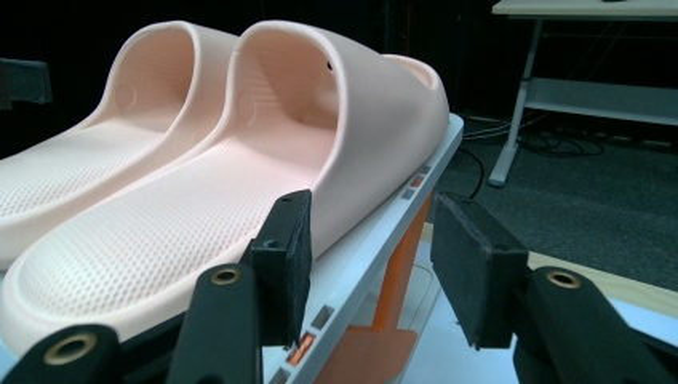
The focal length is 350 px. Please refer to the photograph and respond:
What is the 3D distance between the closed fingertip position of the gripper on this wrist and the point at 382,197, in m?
0.060

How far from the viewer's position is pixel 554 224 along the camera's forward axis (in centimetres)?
136.0

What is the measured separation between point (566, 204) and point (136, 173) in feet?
5.468

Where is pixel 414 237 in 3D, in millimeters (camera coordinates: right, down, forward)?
(43, 26, 195)

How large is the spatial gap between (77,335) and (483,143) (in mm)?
2081

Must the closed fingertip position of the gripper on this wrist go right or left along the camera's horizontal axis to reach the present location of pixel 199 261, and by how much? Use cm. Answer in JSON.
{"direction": "left", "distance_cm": 5.5}

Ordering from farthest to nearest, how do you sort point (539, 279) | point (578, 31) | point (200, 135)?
1. point (578, 31)
2. point (200, 135)
3. point (539, 279)

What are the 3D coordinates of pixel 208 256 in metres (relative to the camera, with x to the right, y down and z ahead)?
(-0.043, 0.022, 0.116)

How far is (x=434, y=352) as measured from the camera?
0.290 metres

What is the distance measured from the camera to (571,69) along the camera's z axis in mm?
1658

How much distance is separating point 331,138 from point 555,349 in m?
0.168

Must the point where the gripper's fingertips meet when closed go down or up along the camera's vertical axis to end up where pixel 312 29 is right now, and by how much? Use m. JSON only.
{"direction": "up", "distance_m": 0.078}

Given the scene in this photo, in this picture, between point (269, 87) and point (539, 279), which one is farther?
point (269, 87)

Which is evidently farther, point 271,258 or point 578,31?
point 578,31

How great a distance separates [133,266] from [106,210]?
39 mm

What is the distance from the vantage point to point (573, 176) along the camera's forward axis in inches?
63.03

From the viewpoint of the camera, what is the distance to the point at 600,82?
1521 millimetres

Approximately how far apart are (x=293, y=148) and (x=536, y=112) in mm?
2015

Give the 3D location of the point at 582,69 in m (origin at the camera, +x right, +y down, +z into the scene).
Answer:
(1.158, -0.580, 1.635)

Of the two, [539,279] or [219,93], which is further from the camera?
[219,93]

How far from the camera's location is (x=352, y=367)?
0.158 meters

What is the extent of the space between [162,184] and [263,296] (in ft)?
0.341

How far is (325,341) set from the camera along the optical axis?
4.69 inches

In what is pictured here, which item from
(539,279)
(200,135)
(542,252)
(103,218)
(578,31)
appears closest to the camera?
(539,279)

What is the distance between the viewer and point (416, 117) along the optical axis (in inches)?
7.40

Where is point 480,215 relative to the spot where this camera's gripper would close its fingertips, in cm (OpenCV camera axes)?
(2.4, -0.1, -3.2)

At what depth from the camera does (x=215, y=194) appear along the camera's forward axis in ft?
0.468
